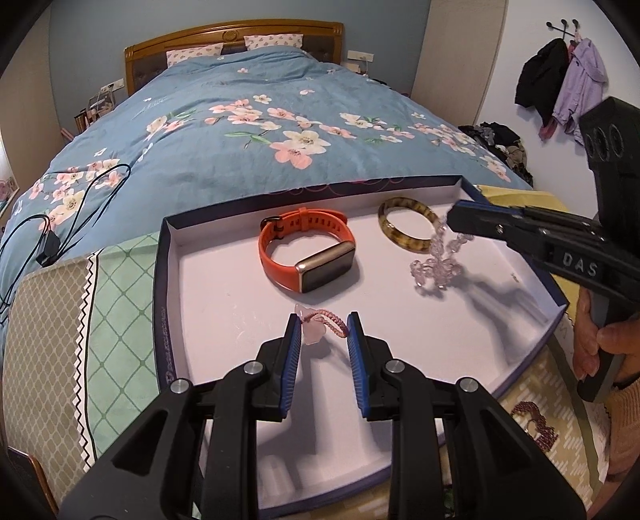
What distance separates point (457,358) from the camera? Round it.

Approximately 14 cm.

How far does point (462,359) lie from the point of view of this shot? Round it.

Estimated at 14 cm.

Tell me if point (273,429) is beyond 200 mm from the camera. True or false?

false

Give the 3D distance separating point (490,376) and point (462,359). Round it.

Looks like 3 cm.

